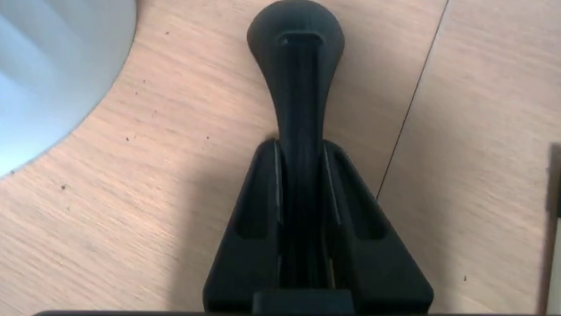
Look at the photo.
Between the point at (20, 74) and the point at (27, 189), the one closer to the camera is the point at (20, 74).
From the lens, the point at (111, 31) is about 0.135m away.
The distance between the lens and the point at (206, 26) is 0.150m.
